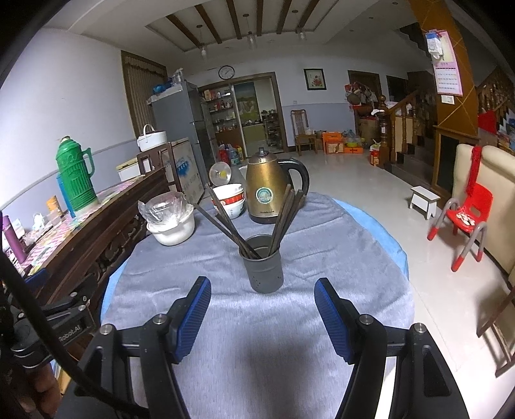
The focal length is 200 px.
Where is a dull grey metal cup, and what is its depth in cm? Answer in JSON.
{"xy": [265, 272], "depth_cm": 36.8}
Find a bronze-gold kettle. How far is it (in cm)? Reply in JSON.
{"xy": [267, 176], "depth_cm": 57.7}
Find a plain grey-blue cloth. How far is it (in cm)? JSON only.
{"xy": [263, 358], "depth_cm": 27.7}
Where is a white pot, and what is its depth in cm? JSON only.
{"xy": [151, 140], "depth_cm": 160.0}
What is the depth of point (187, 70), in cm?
329.3
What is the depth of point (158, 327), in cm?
6.9
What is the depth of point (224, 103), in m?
3.992
